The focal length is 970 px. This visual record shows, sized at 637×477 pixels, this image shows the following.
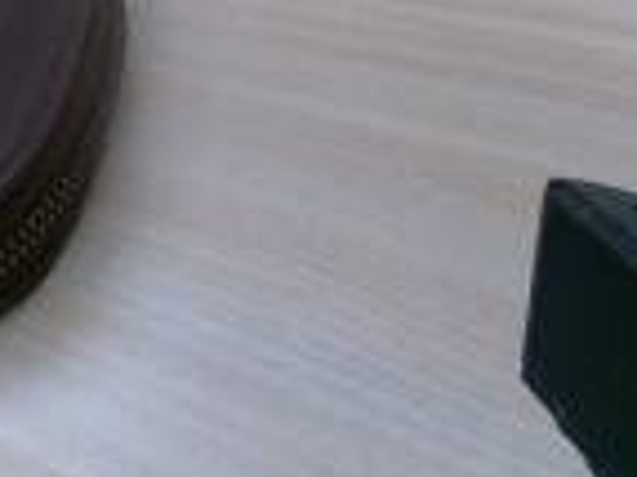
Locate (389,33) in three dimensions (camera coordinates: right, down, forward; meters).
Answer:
(0.014, -0.041, 0.198)

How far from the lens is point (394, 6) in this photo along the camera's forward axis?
202 mm

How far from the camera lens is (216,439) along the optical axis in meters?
0.158

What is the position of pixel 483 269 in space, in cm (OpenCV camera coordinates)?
(2.7, 0.5, 17.1)

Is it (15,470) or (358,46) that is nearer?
(15,470)

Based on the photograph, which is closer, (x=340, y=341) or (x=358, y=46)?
(x=340, y=341)

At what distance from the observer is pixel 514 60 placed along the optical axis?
193mm

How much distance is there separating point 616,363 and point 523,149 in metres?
0.094

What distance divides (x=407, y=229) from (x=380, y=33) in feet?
0.150

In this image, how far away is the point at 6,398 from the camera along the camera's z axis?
0.162 m

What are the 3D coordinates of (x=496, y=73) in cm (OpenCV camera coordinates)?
(3.3, -3.2, 19.2)

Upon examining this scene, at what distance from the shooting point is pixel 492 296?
168 mm

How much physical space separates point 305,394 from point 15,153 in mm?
61

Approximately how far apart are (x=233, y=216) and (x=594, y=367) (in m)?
0.093

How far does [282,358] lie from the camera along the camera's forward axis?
0.164 metres

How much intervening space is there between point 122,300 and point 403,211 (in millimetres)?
52

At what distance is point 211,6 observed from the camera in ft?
0.673

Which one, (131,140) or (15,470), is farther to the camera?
(131,140)

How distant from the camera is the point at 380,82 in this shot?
192 mm

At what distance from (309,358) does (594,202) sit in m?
0.075

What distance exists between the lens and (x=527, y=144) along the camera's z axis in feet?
0.601
